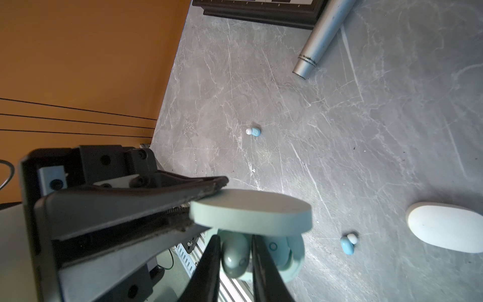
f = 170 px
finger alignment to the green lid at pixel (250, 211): right: 7mm, up: 36mm
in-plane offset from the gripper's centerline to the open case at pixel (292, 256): right: 31mm, down: 2mm
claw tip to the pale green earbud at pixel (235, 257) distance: 11mm
